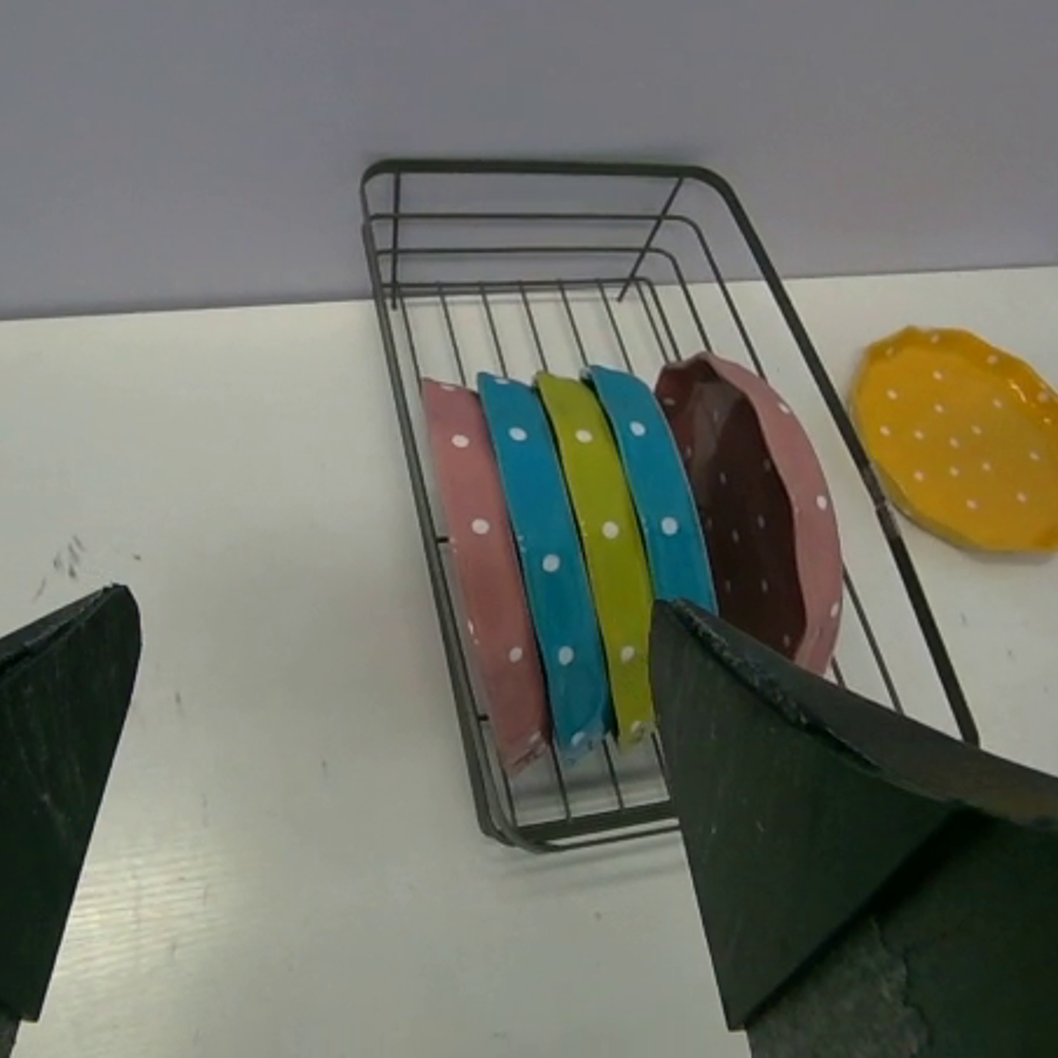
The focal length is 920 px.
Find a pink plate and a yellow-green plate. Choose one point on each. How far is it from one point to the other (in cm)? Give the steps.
Pink plate: pixel (485, 560), depth ≈ 36.1 cm
Yellow-green plate: pixel (584, 438), depth ≈ 39.3 cm
Offset across the image ≈ 6.7 cm
Depth offset = 39.3 − 36.1 = 3.2 cm
Total distance = √(offset across the image² + depth offset²) = √(6.7² + 3.2²) = 7.4 cm
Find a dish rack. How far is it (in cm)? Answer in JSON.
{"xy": [511, 268], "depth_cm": 64.4}
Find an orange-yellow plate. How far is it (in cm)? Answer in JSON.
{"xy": [979, 450], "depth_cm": 67.7}
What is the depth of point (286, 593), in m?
0.531
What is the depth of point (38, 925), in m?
0.115
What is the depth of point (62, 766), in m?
0.121
